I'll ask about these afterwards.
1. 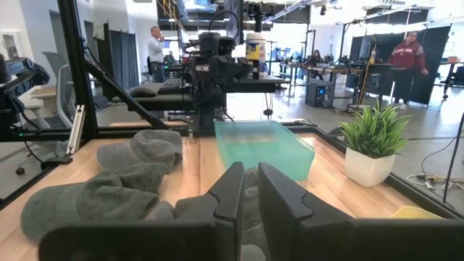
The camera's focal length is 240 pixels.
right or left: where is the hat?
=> left
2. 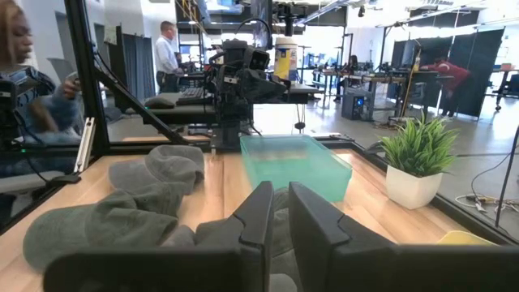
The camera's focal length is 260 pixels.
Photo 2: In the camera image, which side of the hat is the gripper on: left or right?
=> right
